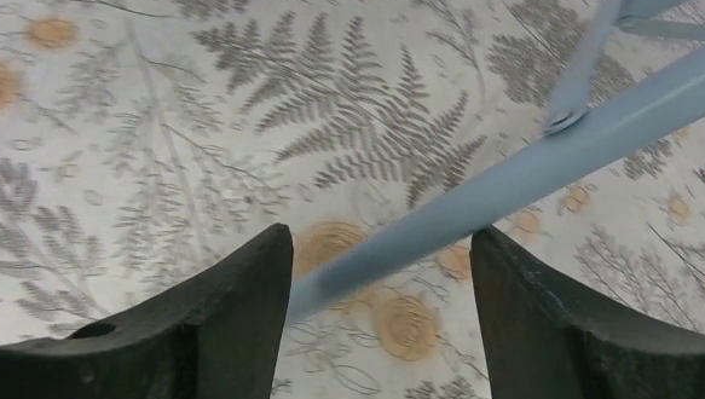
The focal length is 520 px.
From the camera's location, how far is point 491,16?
30.4 cm

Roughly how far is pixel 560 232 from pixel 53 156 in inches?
9.33

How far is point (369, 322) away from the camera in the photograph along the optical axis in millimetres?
227

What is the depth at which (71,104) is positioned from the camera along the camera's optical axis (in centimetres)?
24.0

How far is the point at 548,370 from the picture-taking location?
8.0 centimetres

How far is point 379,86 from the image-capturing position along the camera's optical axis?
272 millimetres

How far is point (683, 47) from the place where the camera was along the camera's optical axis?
1.061 feet

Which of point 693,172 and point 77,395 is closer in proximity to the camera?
point 77,395

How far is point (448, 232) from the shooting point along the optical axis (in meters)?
0.139

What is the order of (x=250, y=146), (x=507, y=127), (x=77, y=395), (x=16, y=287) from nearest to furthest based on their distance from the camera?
(x=77, y=395), (x=16, y=287), (x=250, y=146), (x=507, y=127)

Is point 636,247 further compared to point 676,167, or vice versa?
point 676,167

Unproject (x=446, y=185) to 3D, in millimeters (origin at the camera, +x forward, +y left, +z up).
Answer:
(257, -47, 7)

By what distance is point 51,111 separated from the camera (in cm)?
23.7

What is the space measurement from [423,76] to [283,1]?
8.7 cm

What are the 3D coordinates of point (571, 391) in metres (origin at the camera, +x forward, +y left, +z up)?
(0.070, -0.030, -0.026)

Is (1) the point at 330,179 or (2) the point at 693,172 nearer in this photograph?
(1) the point at 330,179

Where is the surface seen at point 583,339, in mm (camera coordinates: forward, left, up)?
(68, -31, -18)

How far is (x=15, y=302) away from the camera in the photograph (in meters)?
0.207

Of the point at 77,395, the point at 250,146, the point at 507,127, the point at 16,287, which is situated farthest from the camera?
the point at 507,127

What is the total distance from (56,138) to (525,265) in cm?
21.1

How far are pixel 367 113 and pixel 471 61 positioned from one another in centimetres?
7.3

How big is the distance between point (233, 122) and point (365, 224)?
0.079 m

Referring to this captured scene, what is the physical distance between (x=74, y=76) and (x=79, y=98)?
0.040 feet
